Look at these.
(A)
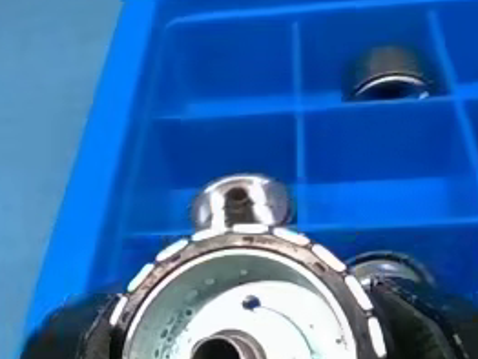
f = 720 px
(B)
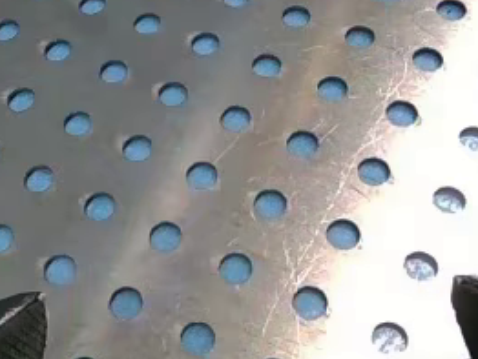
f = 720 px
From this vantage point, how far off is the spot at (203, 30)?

Approx. 15.6 cm.

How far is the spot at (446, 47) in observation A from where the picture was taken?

Approx. 26.0 cm.

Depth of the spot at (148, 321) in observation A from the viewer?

Approx. 8.9 cm.

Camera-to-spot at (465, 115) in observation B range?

Approx. 14.3 cm.

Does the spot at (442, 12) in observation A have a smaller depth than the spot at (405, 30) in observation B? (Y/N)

N.

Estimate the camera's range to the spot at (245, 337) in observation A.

Approx. 8.5 cm.

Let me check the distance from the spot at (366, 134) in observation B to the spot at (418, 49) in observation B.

Approx. 2.4 cm.

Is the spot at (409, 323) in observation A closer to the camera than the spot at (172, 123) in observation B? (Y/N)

Y.

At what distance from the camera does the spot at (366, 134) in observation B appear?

Approx. 14.2 cm.

